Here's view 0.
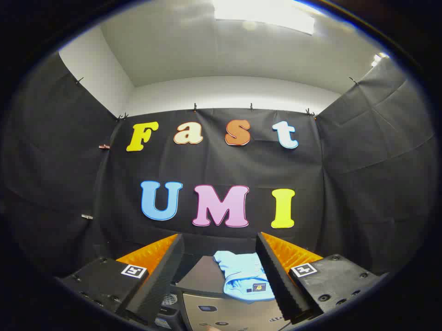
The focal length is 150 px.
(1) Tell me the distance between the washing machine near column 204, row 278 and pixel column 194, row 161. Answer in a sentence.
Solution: It's about 86.3 centimeters.
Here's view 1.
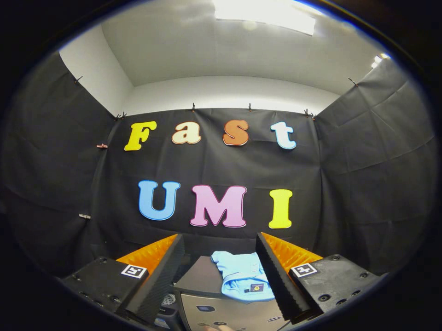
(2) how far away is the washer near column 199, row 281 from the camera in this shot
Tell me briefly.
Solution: 30.2 centimeters or so.
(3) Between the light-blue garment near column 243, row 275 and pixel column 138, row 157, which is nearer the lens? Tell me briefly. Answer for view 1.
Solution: The light-blue garment near column 243, row 275, I think.
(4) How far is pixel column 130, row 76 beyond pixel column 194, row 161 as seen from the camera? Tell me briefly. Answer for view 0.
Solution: 87.7 centimeters behind.
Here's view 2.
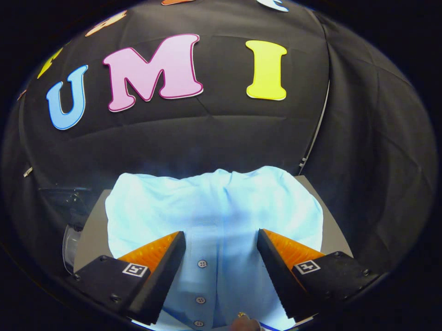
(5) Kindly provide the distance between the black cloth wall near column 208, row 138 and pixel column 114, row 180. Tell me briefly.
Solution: Best guess: 50.9 centimeters.
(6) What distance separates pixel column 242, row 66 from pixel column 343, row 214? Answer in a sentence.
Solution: That's roughly 84.0 centimeters.
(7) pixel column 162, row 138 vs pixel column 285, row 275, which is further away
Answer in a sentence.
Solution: That's pixel column 162, row 138.
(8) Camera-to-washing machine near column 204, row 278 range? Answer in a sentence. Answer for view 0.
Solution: Its depth is about 31.6 centimeters.
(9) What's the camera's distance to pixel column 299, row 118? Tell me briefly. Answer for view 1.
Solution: Roughly 123.6 centimeters from the viewpoint.
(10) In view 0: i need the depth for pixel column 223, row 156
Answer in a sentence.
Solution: Its depth is about 107.1 centimeters.
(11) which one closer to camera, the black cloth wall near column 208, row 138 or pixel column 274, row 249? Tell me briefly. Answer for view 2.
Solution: Pixel column 274, row 249, by the look of it.
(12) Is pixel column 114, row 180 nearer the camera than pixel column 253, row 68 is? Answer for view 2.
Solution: no
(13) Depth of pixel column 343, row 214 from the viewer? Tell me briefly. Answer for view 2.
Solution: Roughly 50.8 centimeters from the viewpoint.
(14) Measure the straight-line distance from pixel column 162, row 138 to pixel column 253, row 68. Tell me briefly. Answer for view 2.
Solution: approx 44.1 centimeters
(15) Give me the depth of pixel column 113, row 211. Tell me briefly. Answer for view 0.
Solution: About 90.5 centimeters from the camera.
